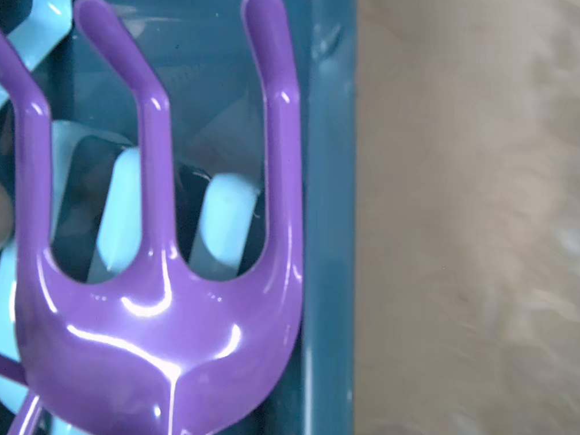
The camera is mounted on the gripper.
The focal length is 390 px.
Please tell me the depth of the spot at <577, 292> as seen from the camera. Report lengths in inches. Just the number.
5.2
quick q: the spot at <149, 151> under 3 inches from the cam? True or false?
false
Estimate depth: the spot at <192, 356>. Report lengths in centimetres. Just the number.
9.6
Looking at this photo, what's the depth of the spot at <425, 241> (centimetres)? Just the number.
14.1
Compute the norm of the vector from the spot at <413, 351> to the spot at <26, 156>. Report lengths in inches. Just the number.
5.2
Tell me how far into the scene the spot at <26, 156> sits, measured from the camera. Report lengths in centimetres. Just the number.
11.4
